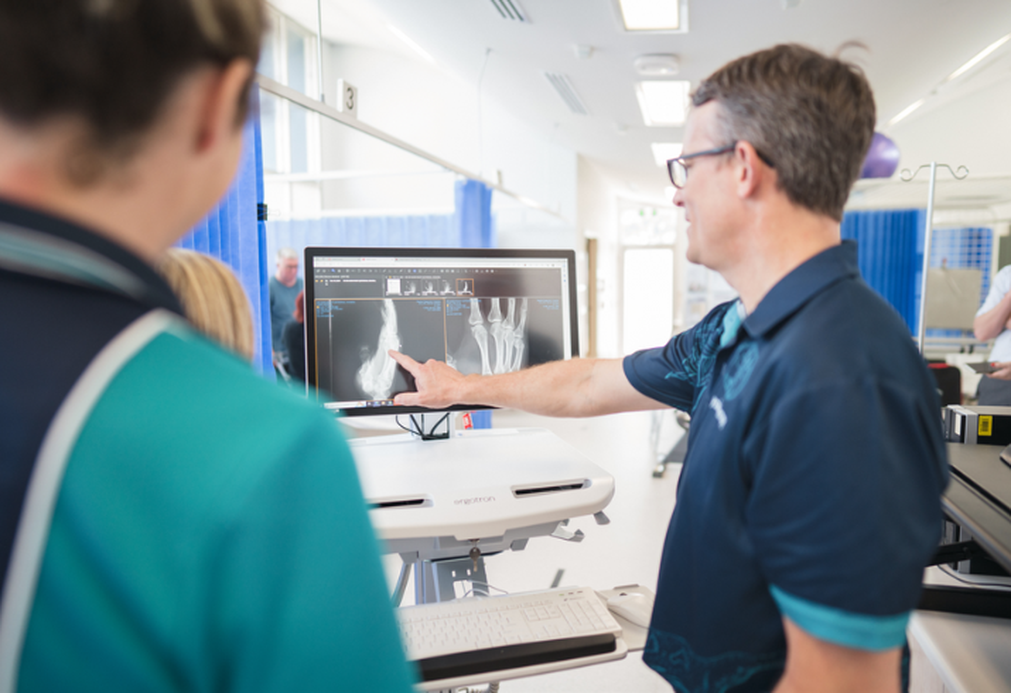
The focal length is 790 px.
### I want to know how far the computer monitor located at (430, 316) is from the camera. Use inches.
Somewhere near 58.0 in.

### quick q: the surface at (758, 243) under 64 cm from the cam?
no

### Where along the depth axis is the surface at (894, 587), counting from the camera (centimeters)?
Around 74.5 cm.

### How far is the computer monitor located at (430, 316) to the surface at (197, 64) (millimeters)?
Roughly 972 mm in a straight line.

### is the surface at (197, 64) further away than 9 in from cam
yes

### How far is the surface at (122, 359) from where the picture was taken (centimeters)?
Approximately 48.9 cm.

